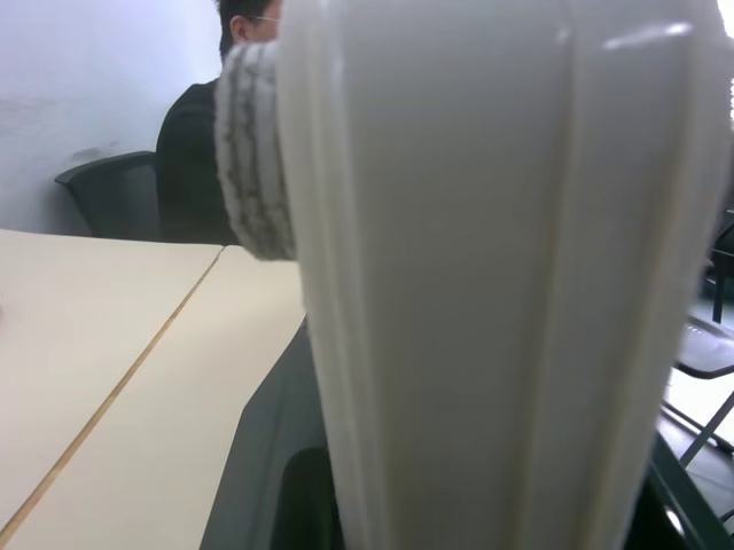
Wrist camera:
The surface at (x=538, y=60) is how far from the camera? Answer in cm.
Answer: 5.2
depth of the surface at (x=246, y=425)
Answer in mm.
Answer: 67
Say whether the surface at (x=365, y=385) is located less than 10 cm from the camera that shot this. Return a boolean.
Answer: True
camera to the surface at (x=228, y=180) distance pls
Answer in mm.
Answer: 60
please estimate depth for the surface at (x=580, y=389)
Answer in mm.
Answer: 62
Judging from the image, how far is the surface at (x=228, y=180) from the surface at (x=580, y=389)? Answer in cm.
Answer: 5.6
